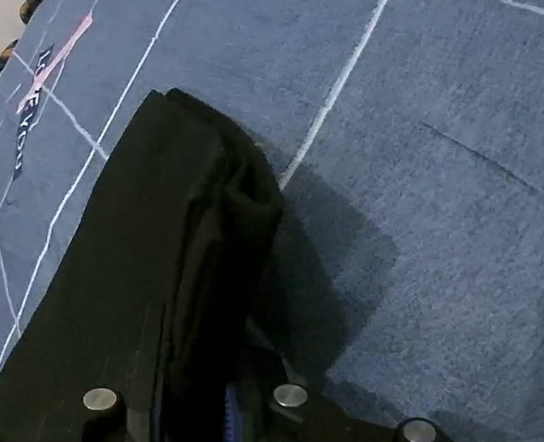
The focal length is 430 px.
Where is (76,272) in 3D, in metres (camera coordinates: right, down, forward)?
(-0.080, 0.022, 0.161)

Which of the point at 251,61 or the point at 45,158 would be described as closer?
the point at 251,61

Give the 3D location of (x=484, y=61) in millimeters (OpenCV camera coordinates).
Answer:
(59, -41, 98)

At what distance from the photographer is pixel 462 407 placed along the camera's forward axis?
3.26 inches

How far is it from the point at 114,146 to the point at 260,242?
0.407 ft

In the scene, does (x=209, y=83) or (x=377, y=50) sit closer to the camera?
(x=377, y=50)

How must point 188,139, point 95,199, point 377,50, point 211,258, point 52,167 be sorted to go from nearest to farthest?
1. point 211,258
2. point 377,50
3. point 188,139
4. point 95,199
5. point 52,167

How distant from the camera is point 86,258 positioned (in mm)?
161

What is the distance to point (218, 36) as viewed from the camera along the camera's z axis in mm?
166

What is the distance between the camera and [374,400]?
3.77 inches

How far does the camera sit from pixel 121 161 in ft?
0.556

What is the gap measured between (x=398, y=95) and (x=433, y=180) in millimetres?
27

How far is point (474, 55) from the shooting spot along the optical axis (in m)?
0.100

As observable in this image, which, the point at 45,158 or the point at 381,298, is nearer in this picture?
the point at 381,298

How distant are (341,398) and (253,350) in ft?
0.089

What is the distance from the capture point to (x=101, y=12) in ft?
0.824

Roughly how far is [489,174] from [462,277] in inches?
0.98

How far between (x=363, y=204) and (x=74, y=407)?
8.5cm

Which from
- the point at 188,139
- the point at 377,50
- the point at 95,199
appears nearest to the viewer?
the point at 377,50

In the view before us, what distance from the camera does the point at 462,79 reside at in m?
0.101

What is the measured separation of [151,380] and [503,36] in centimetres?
12.3

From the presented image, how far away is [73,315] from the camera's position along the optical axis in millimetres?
154

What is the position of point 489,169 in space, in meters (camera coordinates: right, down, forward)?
(0.053, -0.012, 0.093)
